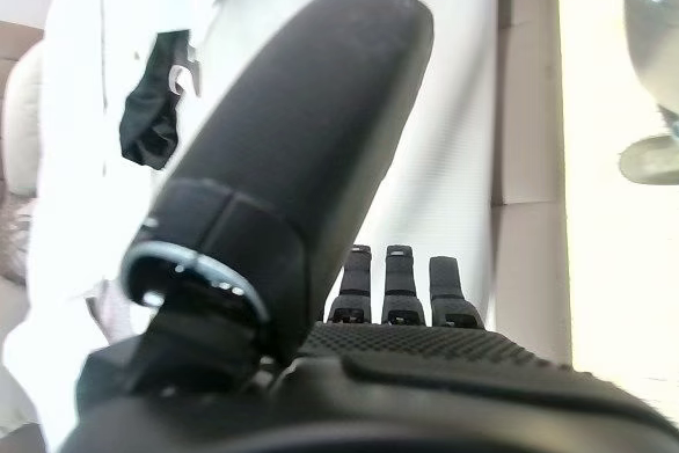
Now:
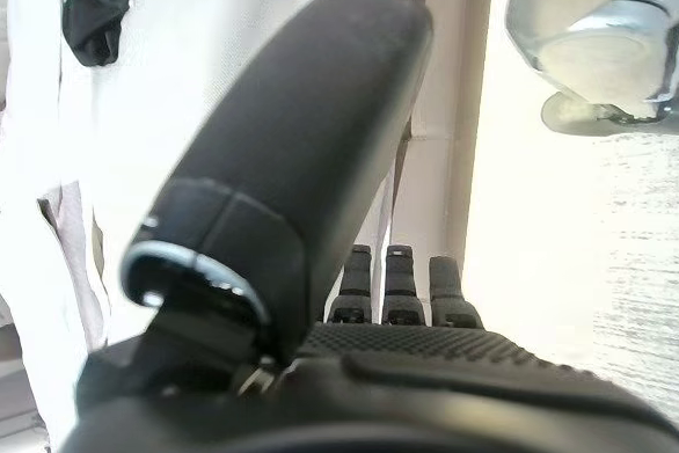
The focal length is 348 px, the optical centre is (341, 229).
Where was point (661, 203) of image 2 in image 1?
out of view
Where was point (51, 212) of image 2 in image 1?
[98, 310]
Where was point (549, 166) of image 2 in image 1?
[636, 218]
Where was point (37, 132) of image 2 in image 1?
[75, 225]
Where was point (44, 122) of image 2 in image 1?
[83, 215]
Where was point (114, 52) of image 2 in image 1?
[170, 148]
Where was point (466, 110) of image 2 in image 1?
[556, 174]
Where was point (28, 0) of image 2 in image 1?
[62, 99]
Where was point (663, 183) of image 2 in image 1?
out of view
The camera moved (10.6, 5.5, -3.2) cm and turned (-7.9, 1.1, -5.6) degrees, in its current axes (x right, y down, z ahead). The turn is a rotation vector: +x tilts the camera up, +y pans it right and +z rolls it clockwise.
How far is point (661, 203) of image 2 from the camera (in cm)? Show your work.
Same point in image 1: out of view, so can't triangulate
Estimated depth: about 47.8 cm
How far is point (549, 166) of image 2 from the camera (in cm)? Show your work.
Same point in image 1: (636, 218)
Lens distortion: small
With the camera's turn undone = (636, 218) rotated by (7.9, -1.1, 5.6) degrees = (629, 199)
Parallax in x = 629 - 549 = 80 px
Pixels from centre = 629 - 341 = 288 px
Depth = (focal length * move right - pixels from centre * move ahead) / parallax = (348 * 10.6 - 288 * (-3.2)) / 80 = (3688.8 - (-921.6)) / 80 = 4610.4 / 80 = 57.6 cm
